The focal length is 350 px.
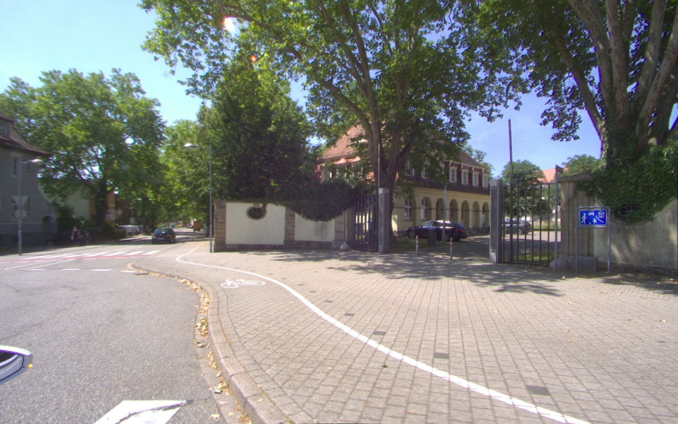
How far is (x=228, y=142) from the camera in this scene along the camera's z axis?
1918 cm

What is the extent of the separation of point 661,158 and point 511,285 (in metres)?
5.53

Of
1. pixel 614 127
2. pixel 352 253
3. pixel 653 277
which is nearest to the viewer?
pixel 653 277

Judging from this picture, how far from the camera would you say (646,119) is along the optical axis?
439 inches

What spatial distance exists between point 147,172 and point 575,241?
3982cm

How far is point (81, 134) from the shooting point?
3448 cm

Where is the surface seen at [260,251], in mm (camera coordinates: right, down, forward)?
(-4363, 1727, 19160)

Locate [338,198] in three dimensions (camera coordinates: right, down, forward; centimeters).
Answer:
(-8, -102, 1797)

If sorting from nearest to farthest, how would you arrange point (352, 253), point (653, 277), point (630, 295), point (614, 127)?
point (630, 295) < point (653, 277) < point (614, 127) < point (352, 253)

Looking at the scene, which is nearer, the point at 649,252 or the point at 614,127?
the point at 649,252

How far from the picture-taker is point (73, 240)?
33664mm

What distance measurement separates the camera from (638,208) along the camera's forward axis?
10525 mm

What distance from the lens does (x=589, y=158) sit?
45554 mm

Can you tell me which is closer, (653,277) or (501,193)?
(653,277)

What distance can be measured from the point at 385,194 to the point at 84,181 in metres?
42.7

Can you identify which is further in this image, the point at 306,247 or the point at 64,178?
the point at 64,178

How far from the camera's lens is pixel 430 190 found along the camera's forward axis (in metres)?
30.9

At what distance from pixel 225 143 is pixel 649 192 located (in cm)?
1793

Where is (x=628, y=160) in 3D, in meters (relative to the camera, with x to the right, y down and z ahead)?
(9.85, -1.90, 11.81)

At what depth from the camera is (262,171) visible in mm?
21879

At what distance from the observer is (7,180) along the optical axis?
3041 cm

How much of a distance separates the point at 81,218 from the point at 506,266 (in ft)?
138

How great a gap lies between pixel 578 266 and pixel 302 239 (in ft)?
43.2
